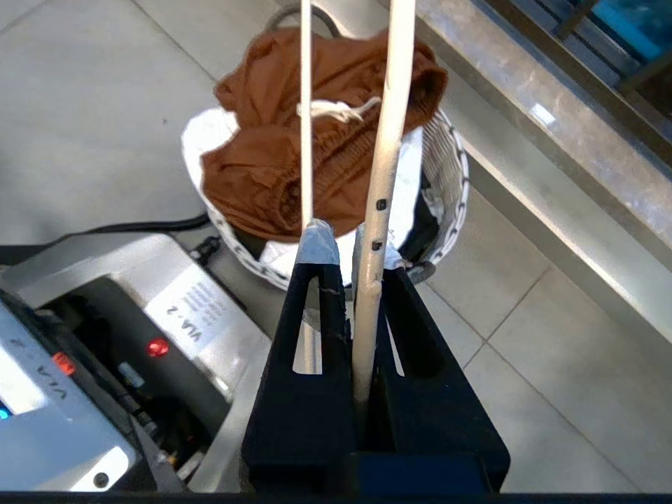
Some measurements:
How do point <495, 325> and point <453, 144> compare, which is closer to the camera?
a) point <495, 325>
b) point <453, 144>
b)
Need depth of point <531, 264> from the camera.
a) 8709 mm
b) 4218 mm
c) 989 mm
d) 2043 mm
c)
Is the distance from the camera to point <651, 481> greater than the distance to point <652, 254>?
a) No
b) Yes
b)
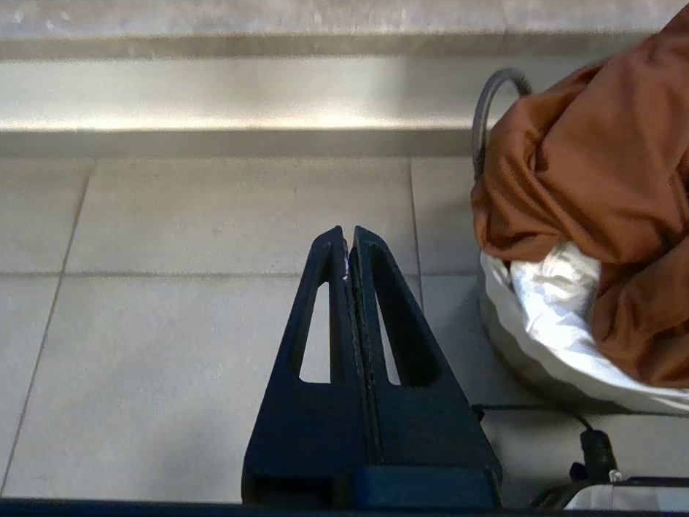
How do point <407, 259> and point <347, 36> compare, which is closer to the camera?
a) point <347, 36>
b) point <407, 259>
a)
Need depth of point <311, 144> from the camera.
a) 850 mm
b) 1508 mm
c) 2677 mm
a)
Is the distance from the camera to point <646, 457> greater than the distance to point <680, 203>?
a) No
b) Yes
b)
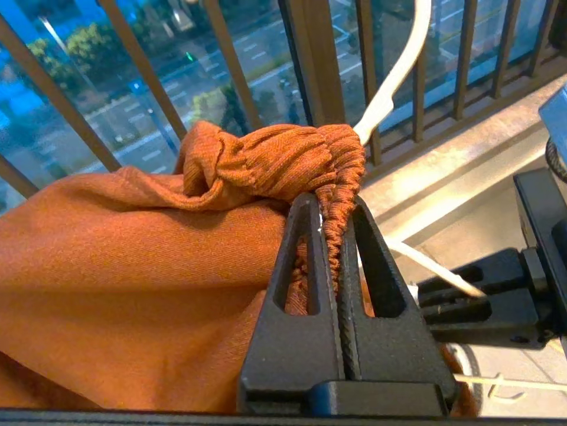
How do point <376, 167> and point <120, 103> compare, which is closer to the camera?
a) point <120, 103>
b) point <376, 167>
a)
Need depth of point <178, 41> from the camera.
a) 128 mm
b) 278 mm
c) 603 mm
c)
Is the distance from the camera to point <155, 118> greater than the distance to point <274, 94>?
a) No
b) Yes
a)
